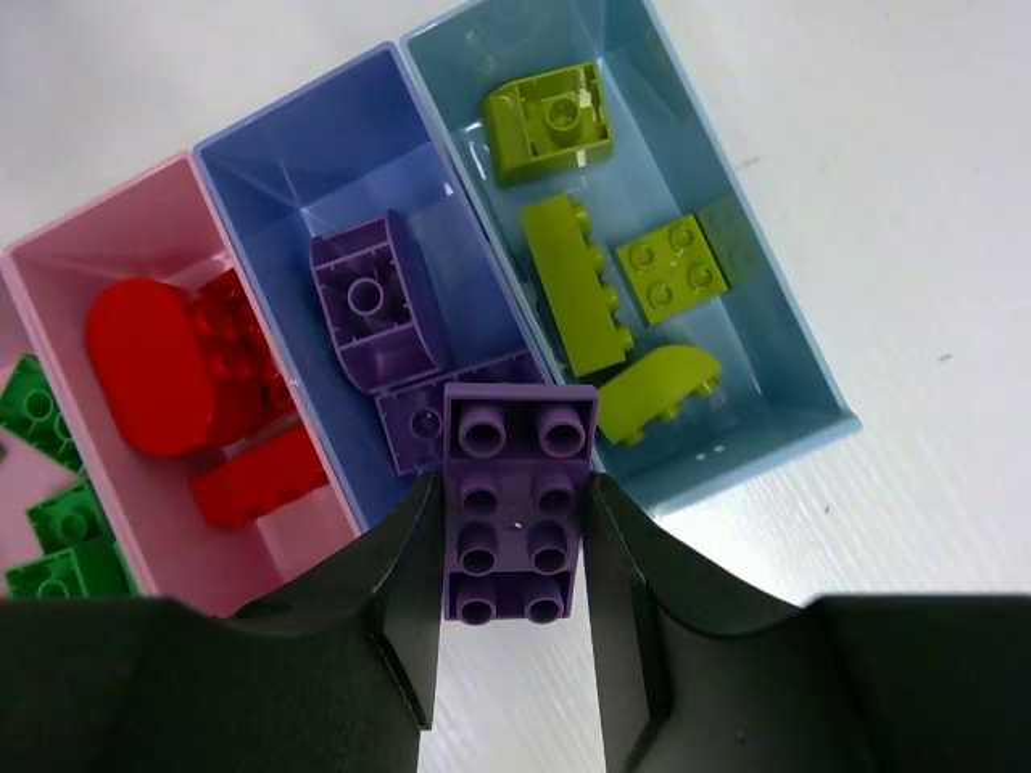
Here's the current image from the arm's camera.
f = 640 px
From the look of it, the purple lego seen at 517,438 is 132 mm from the camera.
From the look of it, the green brick seen at 545,121 is 235 mm from the camera.
From the look of it, the purple brick seen at 413,409 is 242 mm from the camera.
